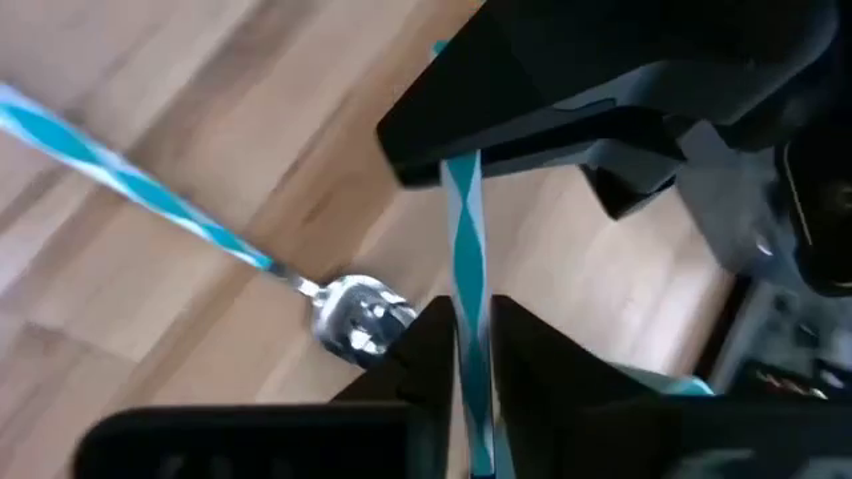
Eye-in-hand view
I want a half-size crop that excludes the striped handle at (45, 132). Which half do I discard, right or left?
left
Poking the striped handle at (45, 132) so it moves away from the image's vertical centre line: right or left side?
right
